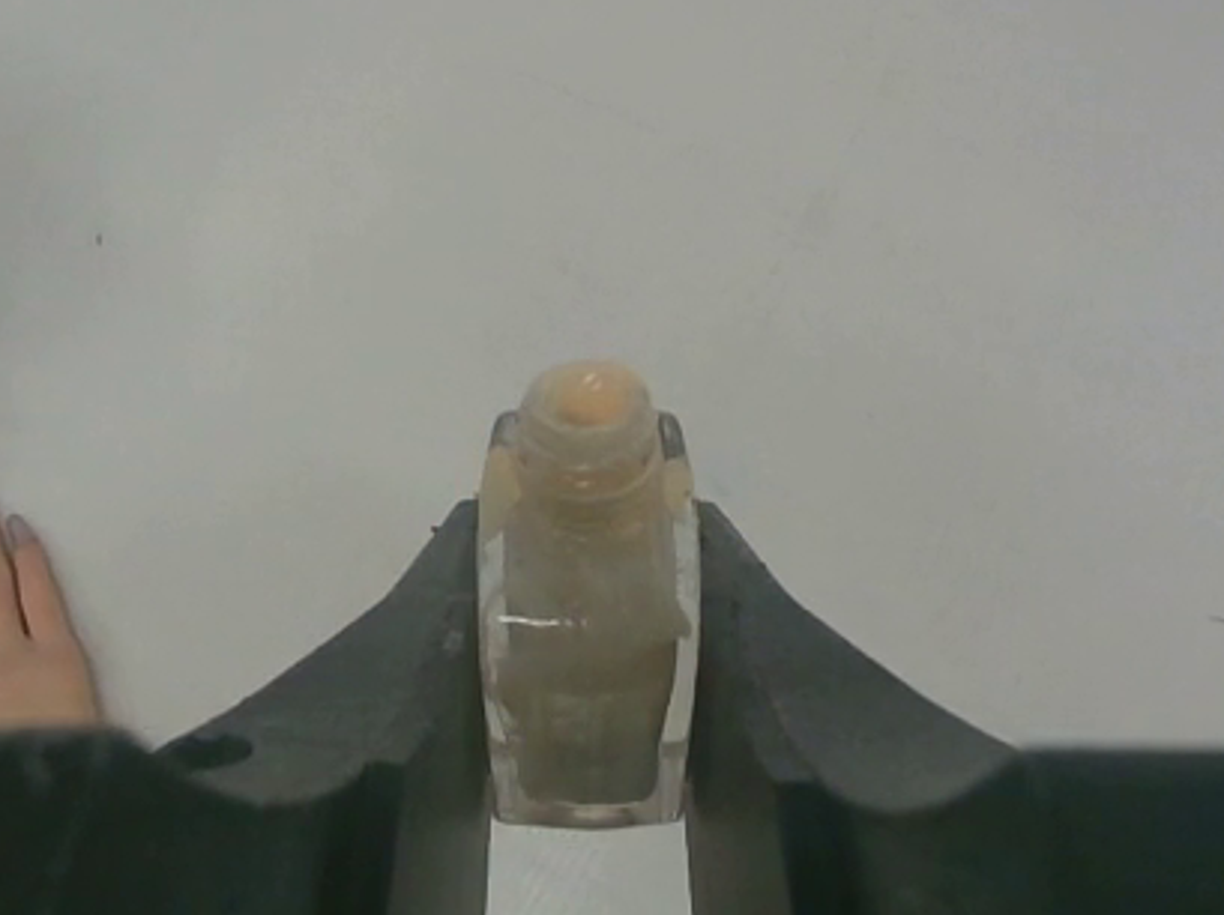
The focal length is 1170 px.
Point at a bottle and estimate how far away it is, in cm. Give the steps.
Location: (588, 518)
Edge pixels: (589, 363), (589, 826)
Size in pixels = 826 − 363 = 463 px
Physical size ≈ 4.7 cm
Depth = focal length × physical size ÷ size in pixels = 1170 × 4.7 ÷ 463 = 11.9 cm
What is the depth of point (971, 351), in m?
0.51
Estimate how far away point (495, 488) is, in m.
0.12
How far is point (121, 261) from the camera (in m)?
0.55
